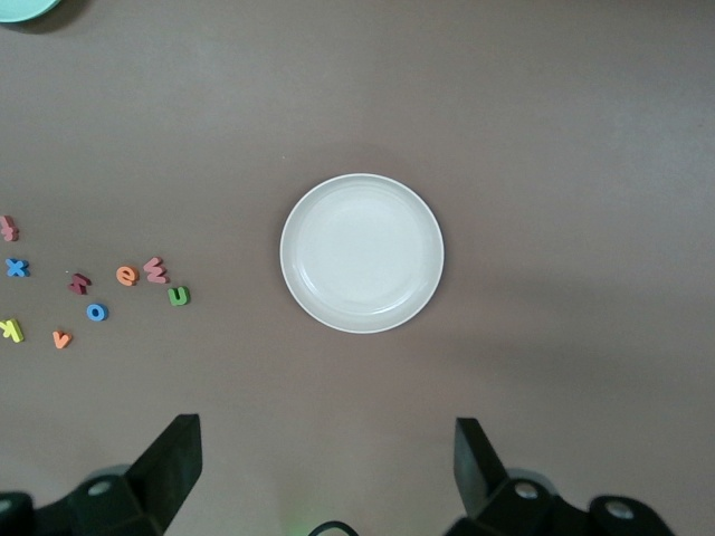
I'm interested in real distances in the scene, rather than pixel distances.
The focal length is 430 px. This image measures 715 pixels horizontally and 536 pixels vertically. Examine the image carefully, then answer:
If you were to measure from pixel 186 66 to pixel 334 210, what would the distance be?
245mm

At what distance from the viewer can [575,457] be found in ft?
1.96

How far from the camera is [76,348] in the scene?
2.025 ft

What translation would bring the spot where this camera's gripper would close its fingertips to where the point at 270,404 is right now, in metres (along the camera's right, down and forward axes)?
(-0.117, 0.133, 0.453)

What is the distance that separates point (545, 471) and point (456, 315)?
270 mm

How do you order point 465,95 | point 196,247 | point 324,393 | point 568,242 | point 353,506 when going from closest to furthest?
point 465,95 < point 568,242 < point 196,247 < point 324,393 < point 353,506

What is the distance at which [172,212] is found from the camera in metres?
0.56

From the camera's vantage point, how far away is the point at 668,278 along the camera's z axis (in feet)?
1.73

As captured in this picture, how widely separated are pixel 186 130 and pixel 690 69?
583mm

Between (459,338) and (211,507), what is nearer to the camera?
(459,338)

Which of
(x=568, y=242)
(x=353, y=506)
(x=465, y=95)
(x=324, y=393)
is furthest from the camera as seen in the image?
(x=353, y=506)

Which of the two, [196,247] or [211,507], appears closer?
[196,247]

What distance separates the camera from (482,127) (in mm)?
503

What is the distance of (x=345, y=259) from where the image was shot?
1.800 ft

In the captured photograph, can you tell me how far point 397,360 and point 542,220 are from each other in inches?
10.11

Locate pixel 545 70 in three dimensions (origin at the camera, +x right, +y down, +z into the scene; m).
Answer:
(0.209, -0.224, 0.483)

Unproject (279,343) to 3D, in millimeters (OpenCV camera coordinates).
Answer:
(-110, 100, 590)

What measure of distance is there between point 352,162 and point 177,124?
22.1 centimetres

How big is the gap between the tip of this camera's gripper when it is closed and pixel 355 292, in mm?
396

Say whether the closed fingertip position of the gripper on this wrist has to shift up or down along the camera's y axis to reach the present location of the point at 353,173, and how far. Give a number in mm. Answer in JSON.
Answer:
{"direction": "up", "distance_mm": 177}

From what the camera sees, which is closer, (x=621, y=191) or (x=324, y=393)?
(x=621, y=191)

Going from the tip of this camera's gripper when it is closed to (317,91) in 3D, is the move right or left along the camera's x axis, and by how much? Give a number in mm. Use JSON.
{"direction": "left", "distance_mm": 39}

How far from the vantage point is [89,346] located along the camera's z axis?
2.016 ft

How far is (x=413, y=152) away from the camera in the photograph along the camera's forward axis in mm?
515

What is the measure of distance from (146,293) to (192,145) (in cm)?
21.1

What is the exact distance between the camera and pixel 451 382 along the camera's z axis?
585 mm

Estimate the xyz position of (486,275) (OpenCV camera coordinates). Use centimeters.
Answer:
(15.9, 0.7, 54.5)
